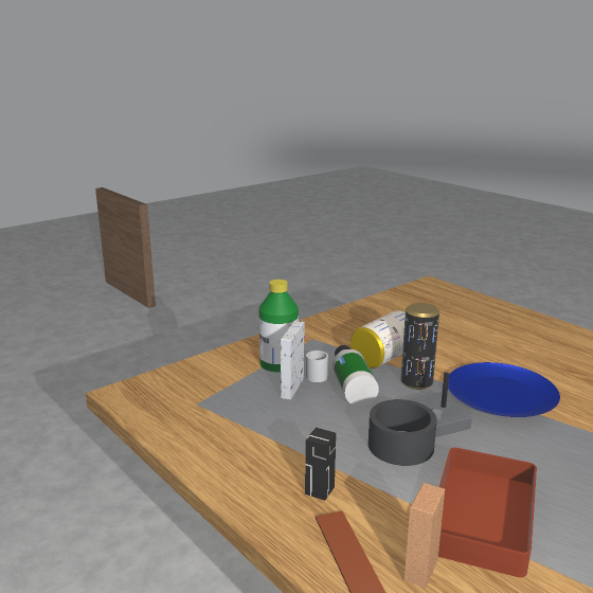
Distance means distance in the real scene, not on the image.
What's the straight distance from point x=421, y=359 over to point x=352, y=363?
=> 11.1 centimeters
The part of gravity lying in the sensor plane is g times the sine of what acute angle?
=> 68 degrees
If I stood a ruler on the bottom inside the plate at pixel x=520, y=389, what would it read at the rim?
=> 1.2 centimeters
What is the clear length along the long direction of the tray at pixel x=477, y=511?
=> 16.5 centimeters
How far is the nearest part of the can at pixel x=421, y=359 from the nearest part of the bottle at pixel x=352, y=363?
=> 5.5 centimeters
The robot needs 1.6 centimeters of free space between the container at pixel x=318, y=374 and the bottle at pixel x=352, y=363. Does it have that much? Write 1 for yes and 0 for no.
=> 0
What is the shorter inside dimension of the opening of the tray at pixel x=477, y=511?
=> 10.4 centimeters
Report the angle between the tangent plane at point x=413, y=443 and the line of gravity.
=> 0 degrees
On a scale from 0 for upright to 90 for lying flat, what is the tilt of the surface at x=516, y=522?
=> 90 degrees
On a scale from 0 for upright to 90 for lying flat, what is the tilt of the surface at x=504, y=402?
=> 90 degrees
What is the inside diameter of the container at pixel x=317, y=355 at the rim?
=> 3.2 centimeters
